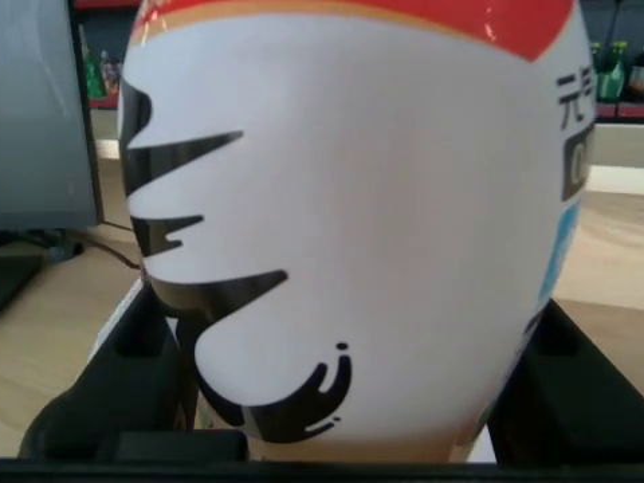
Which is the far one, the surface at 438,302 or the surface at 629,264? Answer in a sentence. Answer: The surface at 629,264 is deeper.
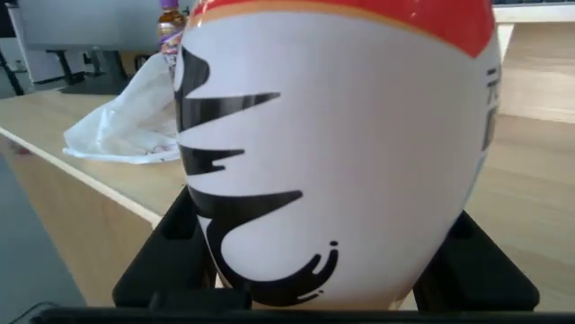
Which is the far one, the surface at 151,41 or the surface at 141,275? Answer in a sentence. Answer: The surface at 151,41 is deeper.
